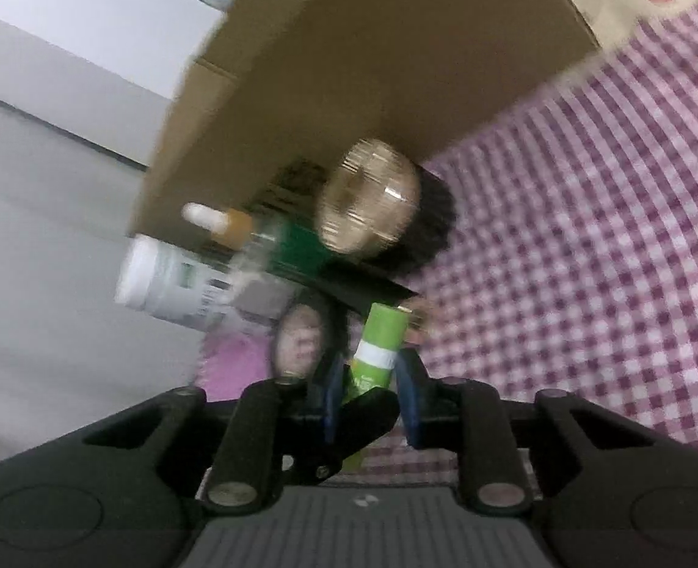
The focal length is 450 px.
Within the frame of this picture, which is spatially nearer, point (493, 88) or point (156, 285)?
point (493, 88)

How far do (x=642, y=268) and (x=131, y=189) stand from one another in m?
1.376

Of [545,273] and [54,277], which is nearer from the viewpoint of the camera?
[545,273]

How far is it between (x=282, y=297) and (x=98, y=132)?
44.63 inches

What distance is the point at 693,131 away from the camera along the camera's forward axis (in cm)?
14.3

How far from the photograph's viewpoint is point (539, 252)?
0.643 feet

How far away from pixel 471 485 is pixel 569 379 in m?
0.130

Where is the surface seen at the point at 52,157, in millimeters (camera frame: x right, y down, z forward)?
(-865, -354, 1094)

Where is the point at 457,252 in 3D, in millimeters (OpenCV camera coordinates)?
(57, -17, 237)

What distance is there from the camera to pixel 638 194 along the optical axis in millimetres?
161

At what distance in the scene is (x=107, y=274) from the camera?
1166mm

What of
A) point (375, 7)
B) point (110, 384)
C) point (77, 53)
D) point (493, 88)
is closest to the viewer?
point (375, 7)

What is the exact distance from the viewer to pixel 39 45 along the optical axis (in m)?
0.855

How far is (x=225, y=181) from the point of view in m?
0.298

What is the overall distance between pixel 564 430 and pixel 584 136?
16.9 centimetres

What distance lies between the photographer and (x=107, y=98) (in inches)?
40.86

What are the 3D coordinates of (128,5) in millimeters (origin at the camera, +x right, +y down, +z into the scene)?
(-676, -822, 1077)

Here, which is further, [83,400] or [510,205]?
[83,400]

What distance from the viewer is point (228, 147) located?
271 millimetres

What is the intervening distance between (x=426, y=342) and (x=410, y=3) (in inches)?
6.66

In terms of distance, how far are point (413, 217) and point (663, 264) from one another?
0.130 m

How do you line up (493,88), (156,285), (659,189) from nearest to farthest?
(659,189) → (493,88) → (156,285)

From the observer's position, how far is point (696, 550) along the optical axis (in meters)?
0.037
